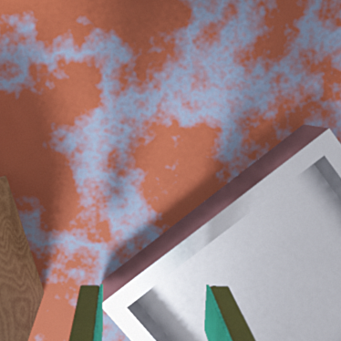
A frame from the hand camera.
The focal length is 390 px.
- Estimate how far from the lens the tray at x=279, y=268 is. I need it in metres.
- 0.173 metres
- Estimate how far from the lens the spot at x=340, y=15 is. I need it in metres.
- 0.159 metres
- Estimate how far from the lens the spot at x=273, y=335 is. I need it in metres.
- 0.179 metres
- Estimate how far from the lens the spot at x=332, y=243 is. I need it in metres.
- 0.174 metres
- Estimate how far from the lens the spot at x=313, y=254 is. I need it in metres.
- 0.174 metres
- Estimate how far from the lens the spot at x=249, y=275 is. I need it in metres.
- 0.172 metres
